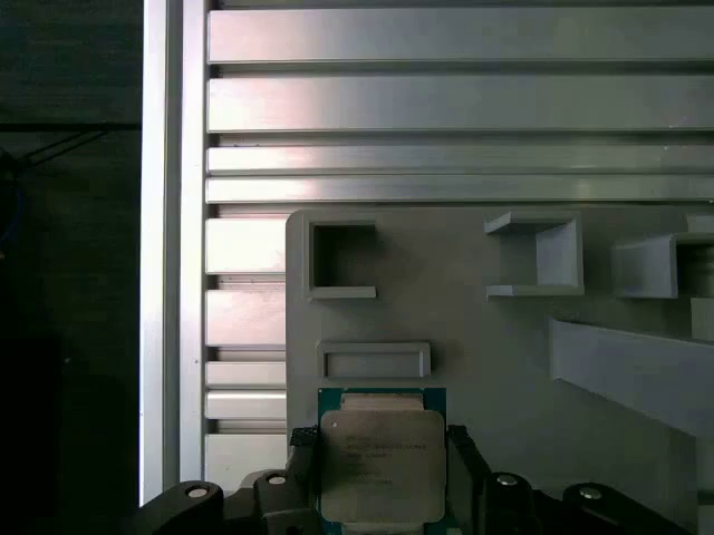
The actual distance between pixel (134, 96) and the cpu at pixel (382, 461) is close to 116.0 centimetres.
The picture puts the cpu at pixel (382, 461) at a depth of 15.4 centimetres.
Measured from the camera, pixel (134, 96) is 105.6 centimetres away.
